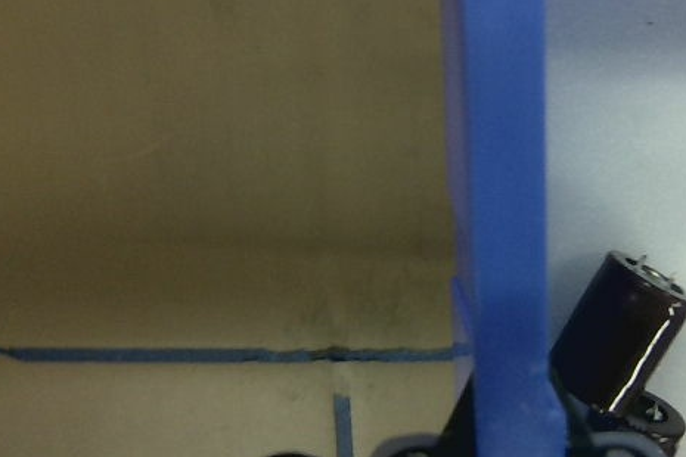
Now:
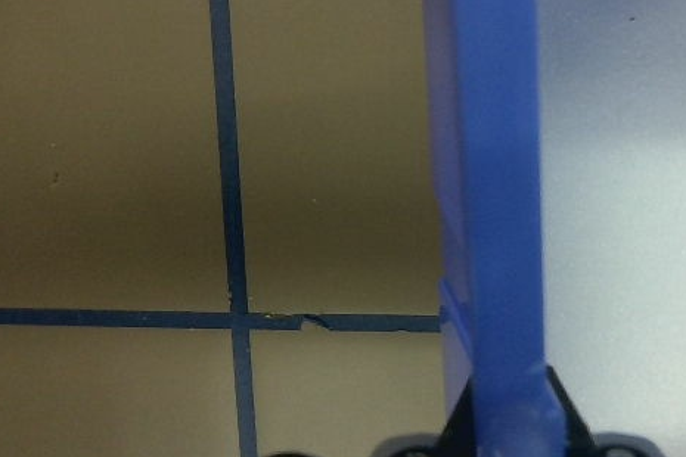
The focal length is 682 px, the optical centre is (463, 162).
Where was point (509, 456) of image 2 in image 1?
moved
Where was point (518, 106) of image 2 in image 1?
moved
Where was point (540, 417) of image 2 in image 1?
moved
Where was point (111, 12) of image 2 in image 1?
out of view
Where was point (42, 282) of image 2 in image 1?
out of view
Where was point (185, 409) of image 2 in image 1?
out of view
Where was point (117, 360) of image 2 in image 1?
out of view
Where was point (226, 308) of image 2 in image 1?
out of view
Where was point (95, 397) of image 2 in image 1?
out of view
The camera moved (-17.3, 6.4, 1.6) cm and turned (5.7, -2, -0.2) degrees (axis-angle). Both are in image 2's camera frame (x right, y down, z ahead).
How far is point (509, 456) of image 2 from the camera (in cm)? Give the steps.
In image 1: it moved, so can't triangulate
Depth ~ 11.8 cm
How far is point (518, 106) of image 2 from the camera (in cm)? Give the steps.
In image 1: it moved, so can't triangulate
Depth ~ 10.6 cm
